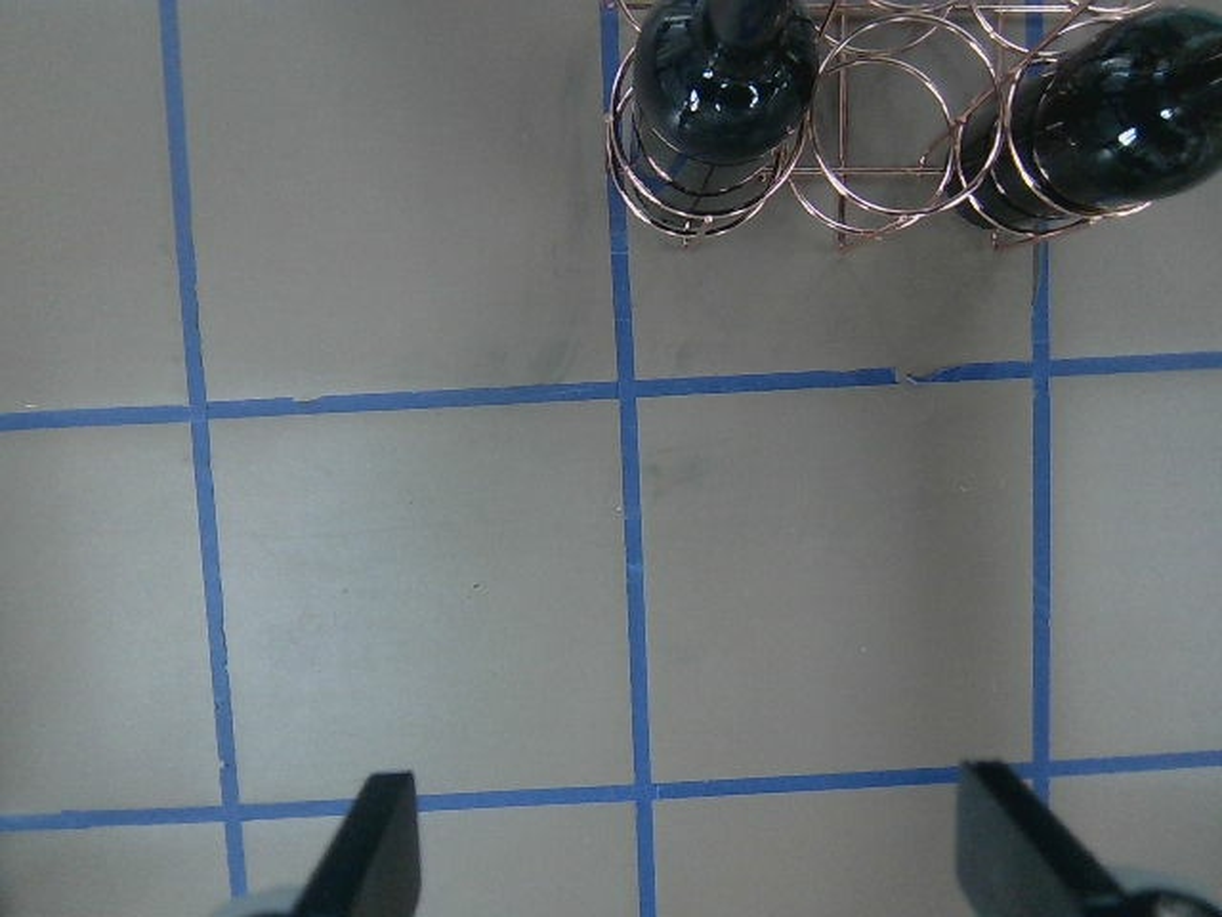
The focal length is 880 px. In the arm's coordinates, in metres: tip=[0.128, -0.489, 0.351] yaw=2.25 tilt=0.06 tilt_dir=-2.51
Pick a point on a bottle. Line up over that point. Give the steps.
Bottle: pixel (1117, 125)
Spot straight below the gripper: (637, 538)
Offset right in the image ≈ 0.182 m
Offset up in the image ≈ 0.177 m
Image right, in the arm's axes = (cos(yaw), sin(yaw)) = (cos(2.25), sin(2.25)) = (-0.628, 0.778)
Image up, in the arm's axes = (-sin(yaw), cos(yaw)) = (-0.778, -0.628)
Move = offset right * image right + offset up * image up = 0.182 * (-0.628, 0.778) + 0.177 * (-0.778, -0.628) = (-0.252, 0.030) m
Goal = tip + move = (0.128, -0.489) + (-0.252, 0.030) = (-0.124, -0.459) m
Distance to move = sqrt((-0.252)^2 + 0.030^2) = 0.254 m
Lined up to begin with (within 0.02 m)? 0.254 >= 0.02, so no
